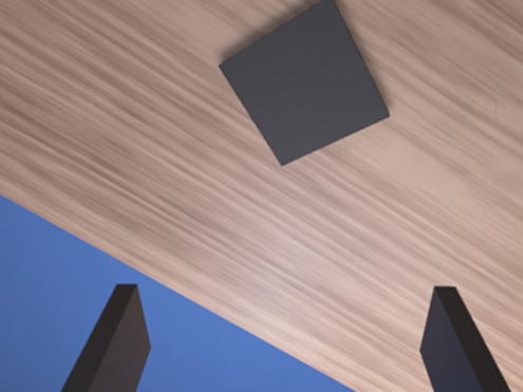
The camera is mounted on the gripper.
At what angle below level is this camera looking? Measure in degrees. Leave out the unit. 56
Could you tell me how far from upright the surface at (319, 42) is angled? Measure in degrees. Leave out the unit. 90
